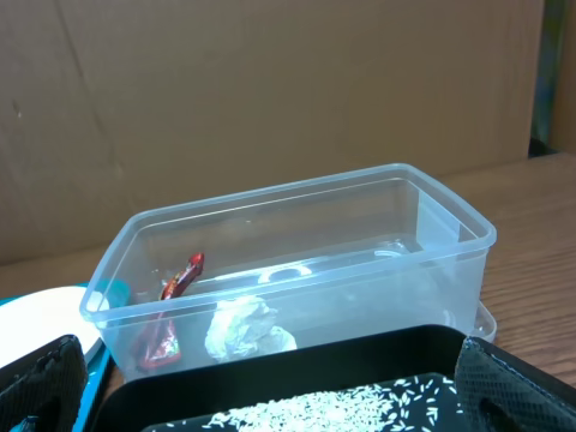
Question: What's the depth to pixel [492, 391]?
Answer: 0.082 m

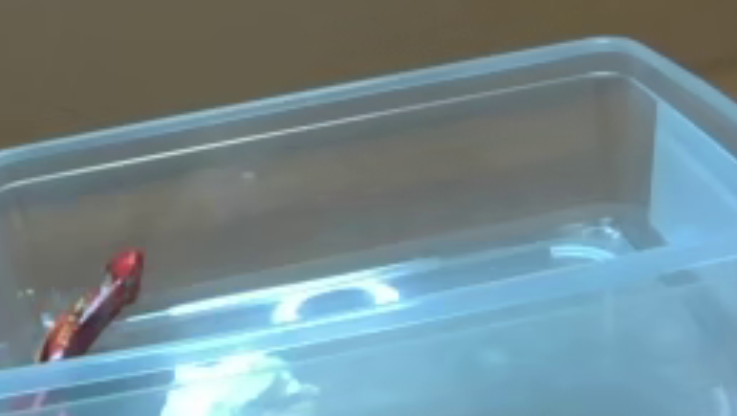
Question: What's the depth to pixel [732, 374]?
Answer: 0.321 m

